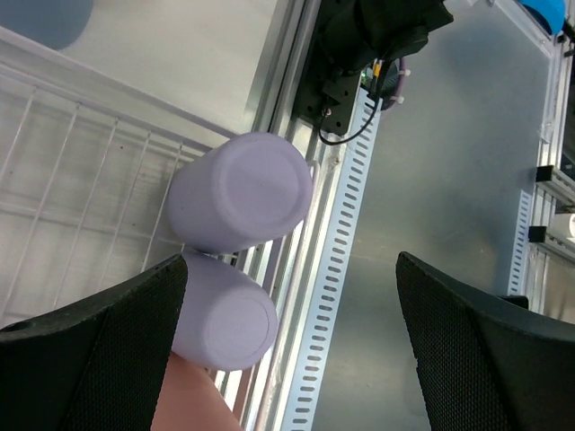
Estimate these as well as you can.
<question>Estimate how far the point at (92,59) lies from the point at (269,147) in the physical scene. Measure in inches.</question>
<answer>~7.8 inches.</answer>
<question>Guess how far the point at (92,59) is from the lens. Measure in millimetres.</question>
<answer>~285 millimetres.</answer>
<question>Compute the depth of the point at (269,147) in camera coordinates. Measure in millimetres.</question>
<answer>~196 millimetres.</answer>
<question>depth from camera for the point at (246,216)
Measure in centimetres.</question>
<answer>~18.9 centimetres.</answer>
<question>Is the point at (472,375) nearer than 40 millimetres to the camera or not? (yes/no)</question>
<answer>No.</answer>
